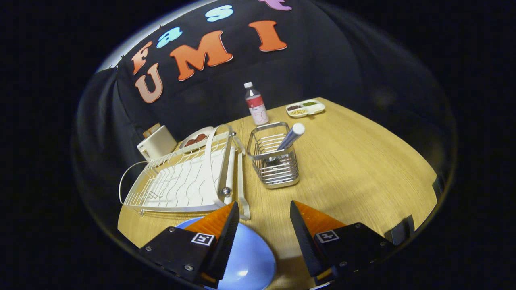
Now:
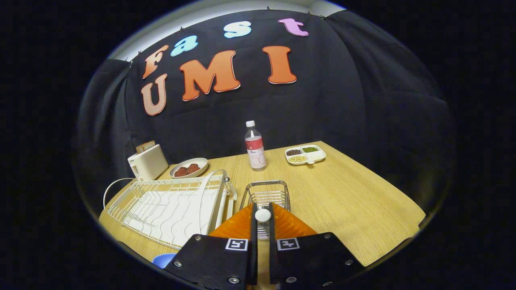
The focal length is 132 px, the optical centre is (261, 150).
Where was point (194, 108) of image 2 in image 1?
[191, 85]
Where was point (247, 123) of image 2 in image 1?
[245, 85]
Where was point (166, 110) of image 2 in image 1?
[164, 93]
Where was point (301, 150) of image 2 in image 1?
[301, 105]
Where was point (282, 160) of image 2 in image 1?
[284, 115]
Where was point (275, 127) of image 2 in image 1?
[274, 89]
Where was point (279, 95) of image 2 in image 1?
[272, 59]
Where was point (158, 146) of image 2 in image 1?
[163, 126]
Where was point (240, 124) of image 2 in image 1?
[239, 91]
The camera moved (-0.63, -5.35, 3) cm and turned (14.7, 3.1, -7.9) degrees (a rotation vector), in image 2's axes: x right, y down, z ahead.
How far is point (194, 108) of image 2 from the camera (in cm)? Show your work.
Match in image 1: (191, 85)
Lens distortion: too large to triangulate
Depth by eye: about 62.9 cm
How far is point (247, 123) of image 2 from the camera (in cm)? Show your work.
Match in image 1: (245, 85)
Lens distortion: too large to triangulate
Depth by eye: about 41.0 cm
